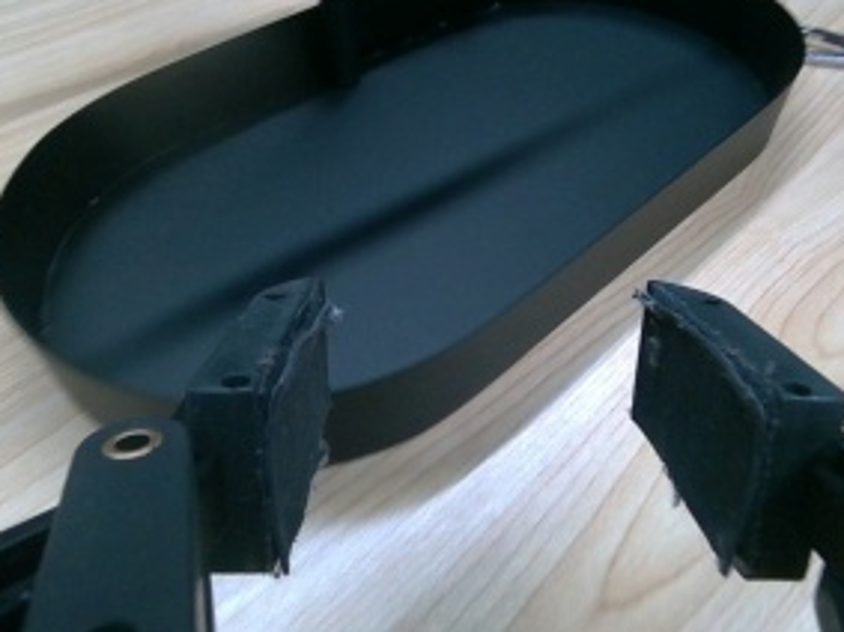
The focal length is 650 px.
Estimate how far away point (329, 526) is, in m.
0.144
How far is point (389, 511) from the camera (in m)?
0.147
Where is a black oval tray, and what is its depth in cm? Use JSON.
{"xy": [416, 159], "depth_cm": 23.1}
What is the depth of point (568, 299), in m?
0.173
